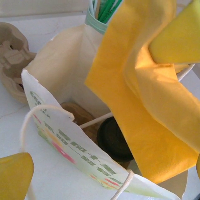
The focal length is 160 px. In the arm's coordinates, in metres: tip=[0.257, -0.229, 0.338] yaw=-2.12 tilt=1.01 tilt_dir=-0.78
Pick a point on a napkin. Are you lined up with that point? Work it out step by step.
Napkin: pixel (161, 104)
Spot straight below the gripper: (64, 184)
Error right in the image ≈ 0.023 m
Error up in the image ≈ 0.030 m
Image right, in the arm's axes = (cos(yaw), sin(yaw)) = (cos(-2.12), sin(-2.12)) = (-0.522, -0.853)
Image up, in the arm's axes = (-sin(yaw), cos(yaw)) = (0.853, -0.522)
Move = error right * image right + error up * image up = 0.023 * (-0.522, -0.853) + 0.030 * (0.853, -0.522) = (0.014, -0.035) m
Goal = tip + move = (0.257, -0.229) + (0.014, -0.035) = (0.271, -0.264) m
Distance to move = sqrt(0.014^2 + (-0.035)^2) = 0.038 m
Lined up (within 0.02 m)? 0.038 >= 0.02, so no
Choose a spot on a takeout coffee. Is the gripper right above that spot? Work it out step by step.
Takeout coffee: pixel (113, 138)
Spot straight below the gripper: (64, 184)
Error right in the image ≈ 0.063 m
Error up in the image ≈ 0.069 m
Image right, in the arm's axes = (cos(yaw), sin(yaw)) = (cos(-2.12), sin(-2.12)) = (-0.522, -0.853)
Image up, in the arm's axes = (-sin(yaw), cos(yaw)) = (0.853, -0.522)
Move = error right * image right + error up * image up = 0.063 * (-0.522, -0.853) + 0.069 * (0.853, -0.522) = (0.026, -0.090) m
Goal = tip + move = (0.257, -0.229) + (0.026, -0.090) = (0.283, -0.319) m
Distance to move = sqrt(0.026^2 + (-0.090)^2) = 0.094 m
Lined up (within 0.02 m)? 0.094 >= 0.02, so no
